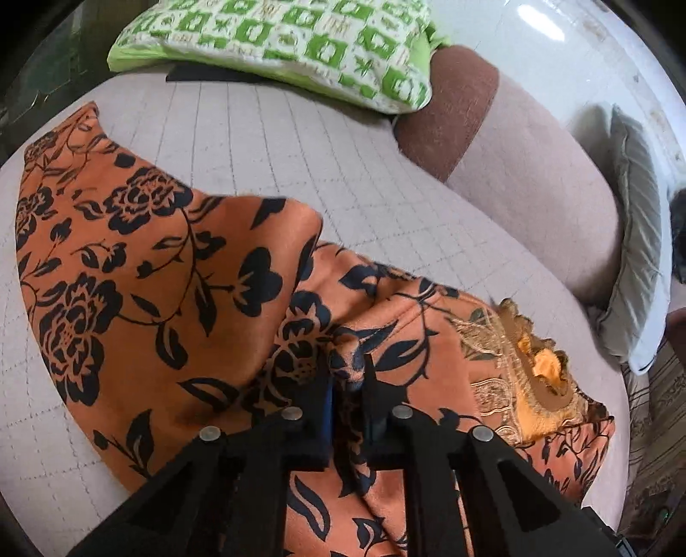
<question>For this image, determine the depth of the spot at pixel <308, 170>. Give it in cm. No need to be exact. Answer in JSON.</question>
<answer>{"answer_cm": 21}</answer>
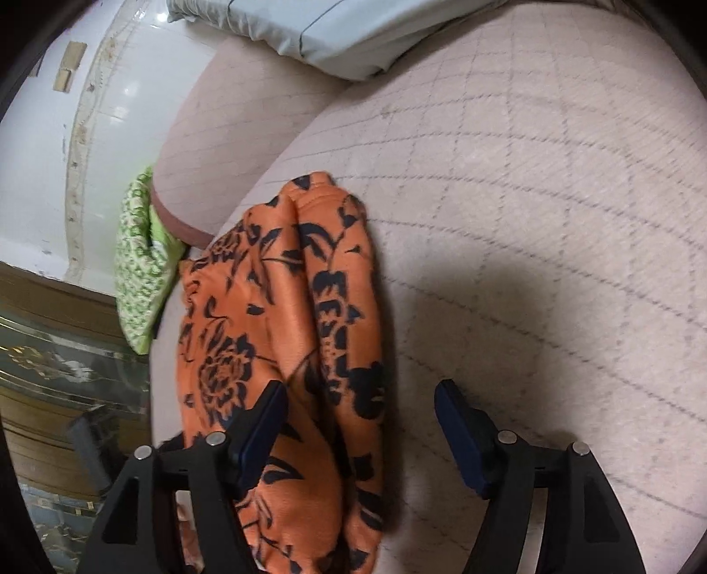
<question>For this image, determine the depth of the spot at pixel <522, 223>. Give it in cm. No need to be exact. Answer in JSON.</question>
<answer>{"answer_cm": 10}</answer>
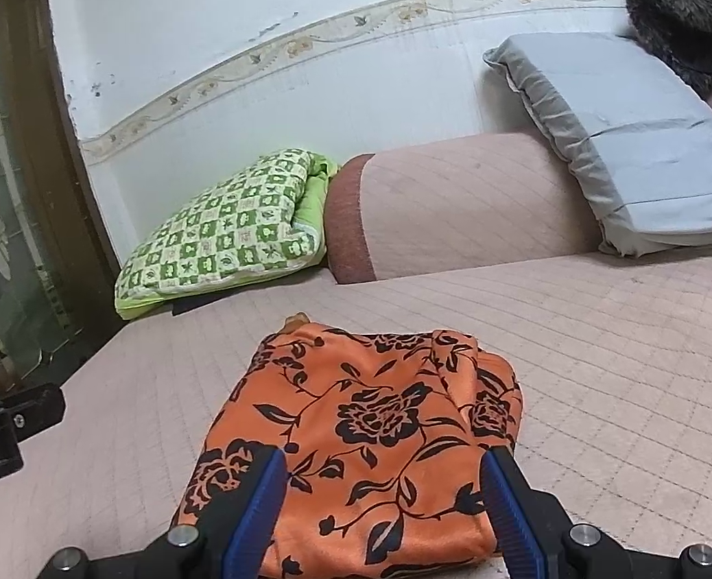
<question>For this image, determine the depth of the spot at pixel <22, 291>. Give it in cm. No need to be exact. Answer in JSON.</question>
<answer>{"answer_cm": 93}</answer>
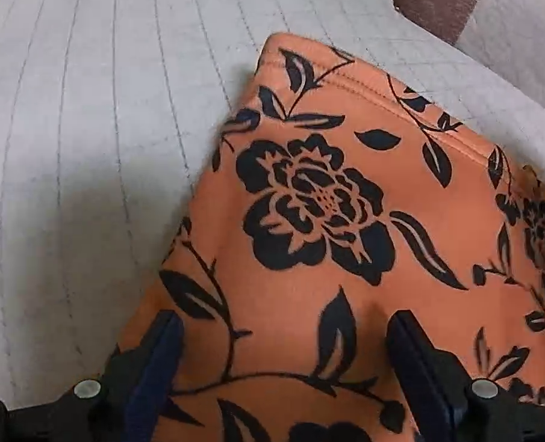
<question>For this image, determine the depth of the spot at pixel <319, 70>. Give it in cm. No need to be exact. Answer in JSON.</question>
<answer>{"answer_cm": 19}</answer>
